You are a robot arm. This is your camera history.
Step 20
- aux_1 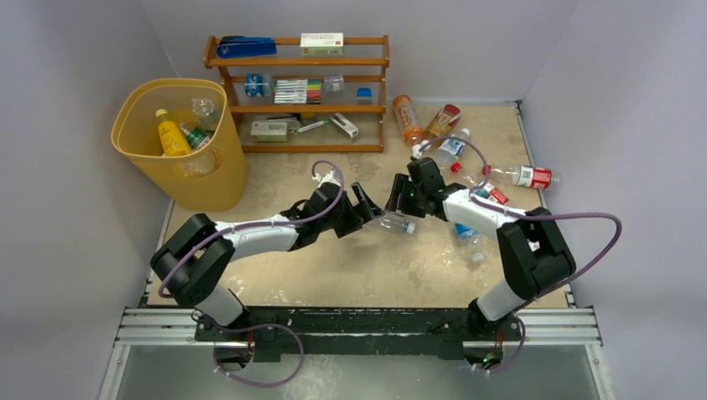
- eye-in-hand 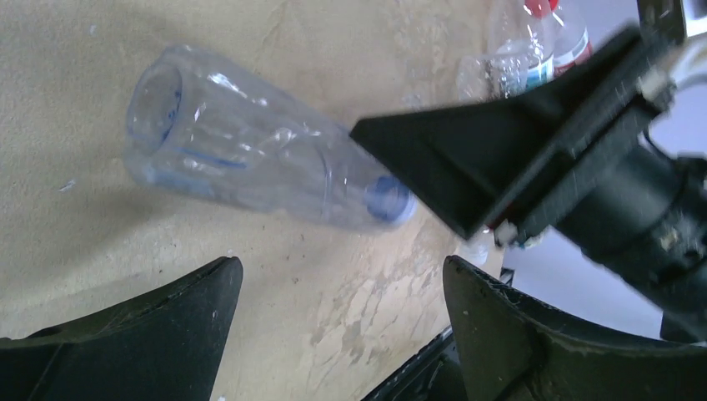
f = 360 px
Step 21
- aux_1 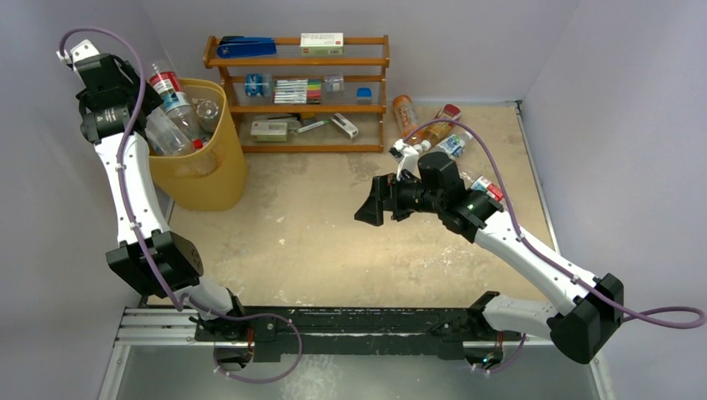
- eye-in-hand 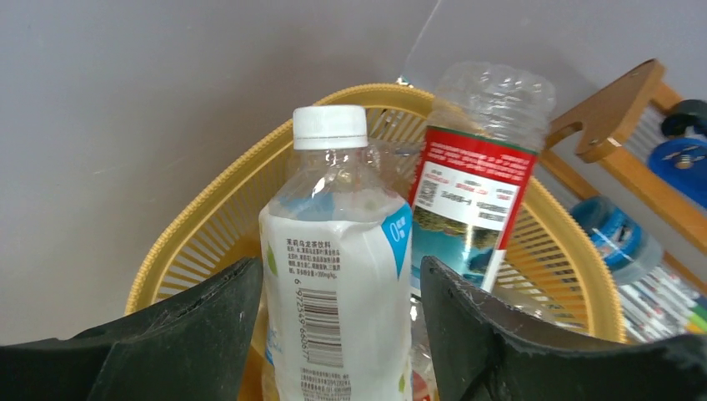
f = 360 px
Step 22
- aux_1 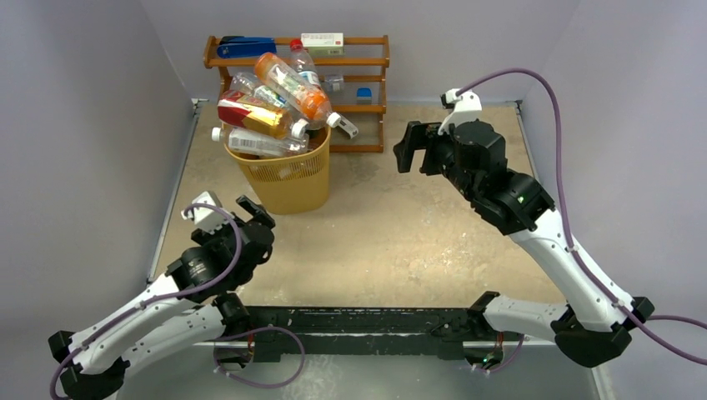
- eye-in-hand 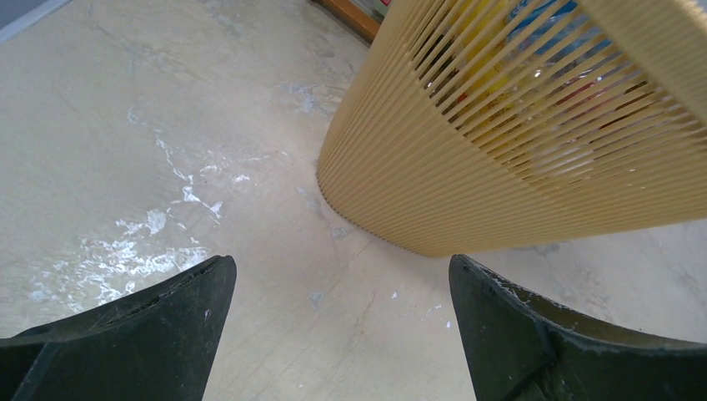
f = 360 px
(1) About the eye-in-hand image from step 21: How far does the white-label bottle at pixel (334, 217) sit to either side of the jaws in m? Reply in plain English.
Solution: Lining my fingers up with the white-label bottle at pixel (334, 217) takes a sideways move of 0.002 metres left.
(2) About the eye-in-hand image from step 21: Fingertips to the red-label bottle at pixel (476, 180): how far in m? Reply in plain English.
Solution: The gap from the gripper tips to the red-label bottle at pixel (476, 180) is around 0.079 metres.
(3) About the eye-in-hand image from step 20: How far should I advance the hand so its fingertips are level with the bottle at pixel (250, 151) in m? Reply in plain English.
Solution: The gripper's remaining advance to be level with the bottle at pixel (250, 151) is 0.071 metres.
